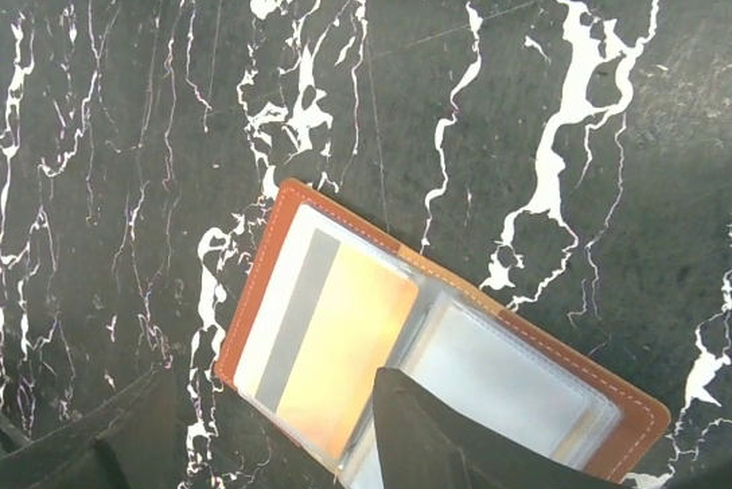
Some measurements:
Which way to the card holder seen at [353, 306] from the tool tip, left or right? Reply in plain English. Answer: My answer: right.
Still short of the card holder seen at [353, 306] after the jaws advance 3 cm straight ahead? True or false? Answer: true
